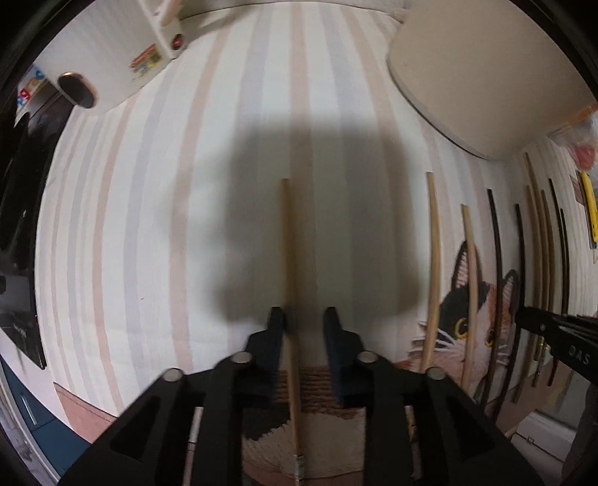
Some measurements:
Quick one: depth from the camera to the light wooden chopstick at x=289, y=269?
124 millimeters
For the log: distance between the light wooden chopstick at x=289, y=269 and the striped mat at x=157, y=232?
86 millimeters
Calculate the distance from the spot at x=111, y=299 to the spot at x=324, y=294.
145 millimeters
